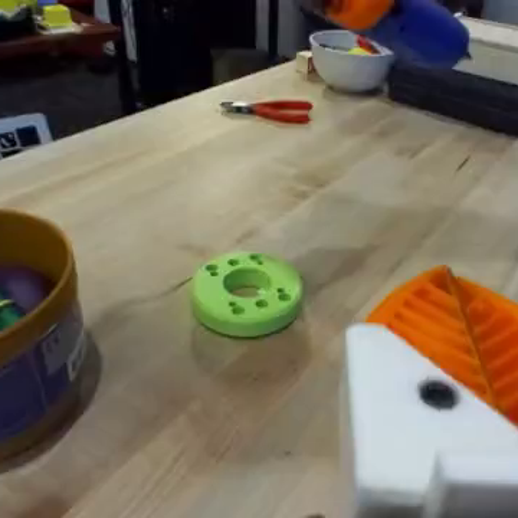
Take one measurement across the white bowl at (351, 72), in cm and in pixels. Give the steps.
Real size ≈ 12.5 cm
Opposite edges: (312, 46), (384, 78)
Size in the image = √((384 - 312)² + (78 - 46)²) = 79 px
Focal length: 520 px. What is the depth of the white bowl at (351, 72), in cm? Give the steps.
Depth = focal length · real size / size in the image = 520 · 12.5 / 79 = 82.3 cm
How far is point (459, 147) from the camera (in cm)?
71.6
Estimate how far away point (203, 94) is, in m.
0.806
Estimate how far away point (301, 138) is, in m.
0.698
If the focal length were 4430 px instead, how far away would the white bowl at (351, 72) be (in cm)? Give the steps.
Depth = focal length · real size / size in the image = 4430 · 12.5 / 79 = 700.9 cm
